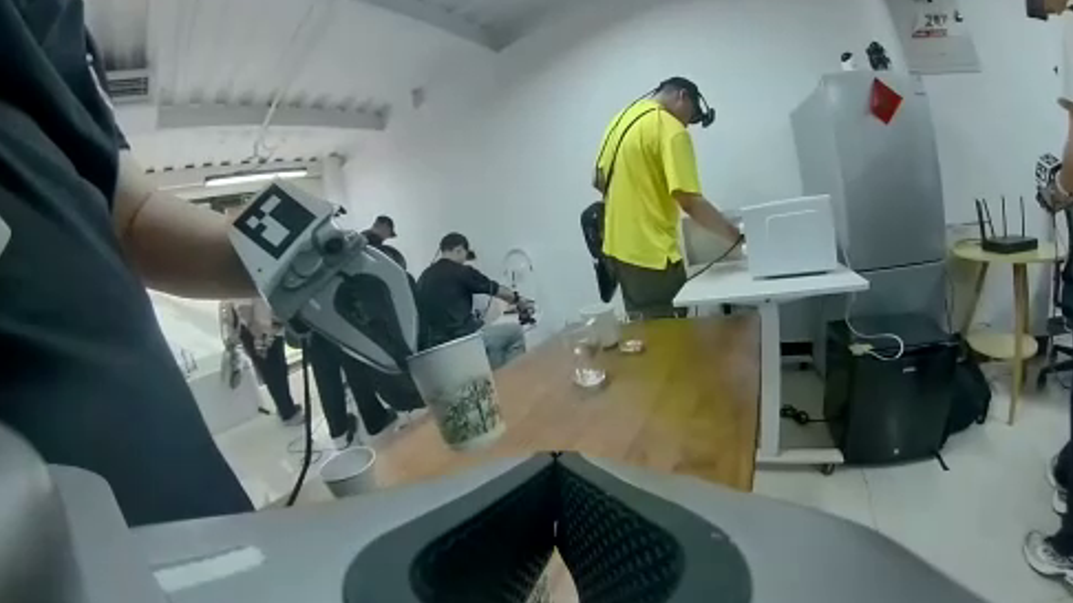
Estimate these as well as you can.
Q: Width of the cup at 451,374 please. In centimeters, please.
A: 5.7 cm
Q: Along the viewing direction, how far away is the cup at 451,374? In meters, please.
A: 0.255 m
